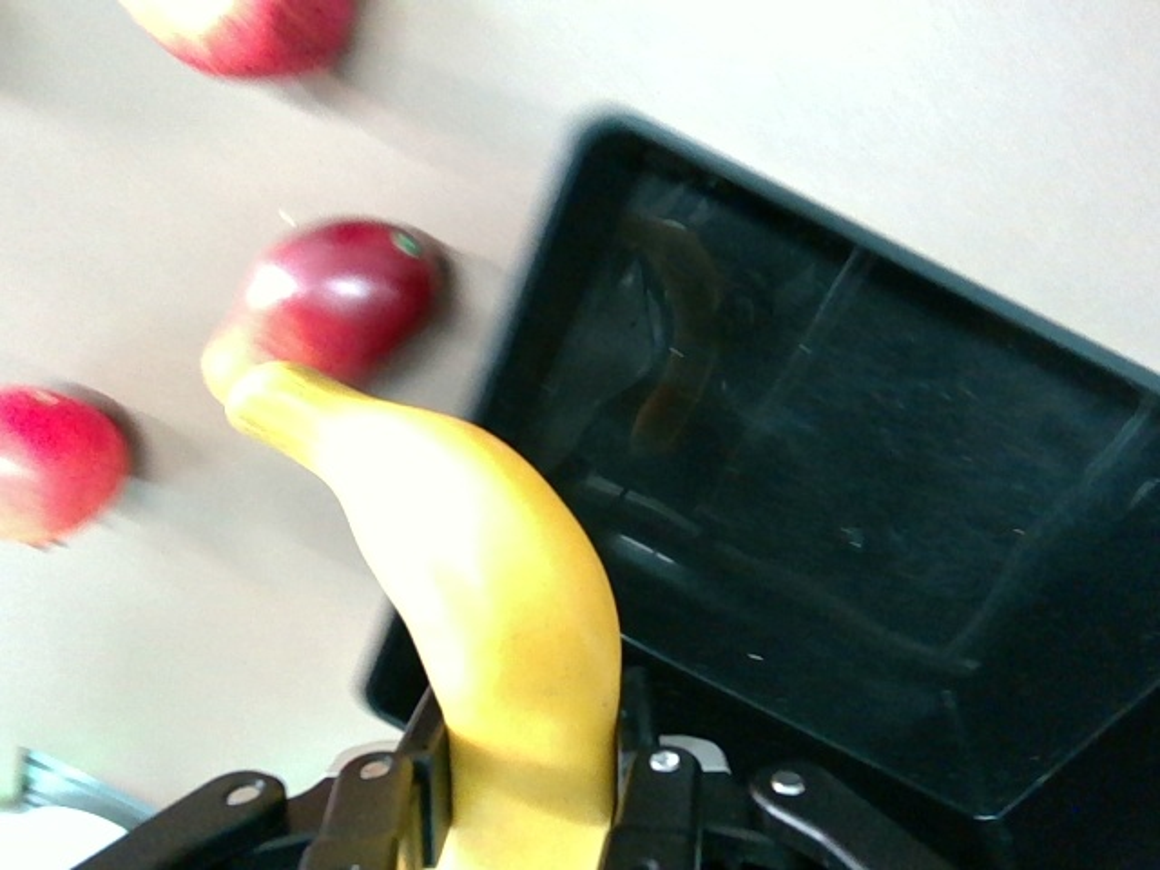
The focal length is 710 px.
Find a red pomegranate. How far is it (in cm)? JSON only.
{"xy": [57, 463], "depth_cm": 34.1}
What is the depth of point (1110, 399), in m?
0.27
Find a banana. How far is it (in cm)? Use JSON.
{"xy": [454, 580], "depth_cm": 12.4}
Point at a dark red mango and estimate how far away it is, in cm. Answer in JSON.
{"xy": [336, 299], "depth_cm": 26.5}
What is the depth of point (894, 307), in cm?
26.9
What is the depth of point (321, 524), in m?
0.38
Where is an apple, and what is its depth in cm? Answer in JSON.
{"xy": [236, 28], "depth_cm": 22.5}
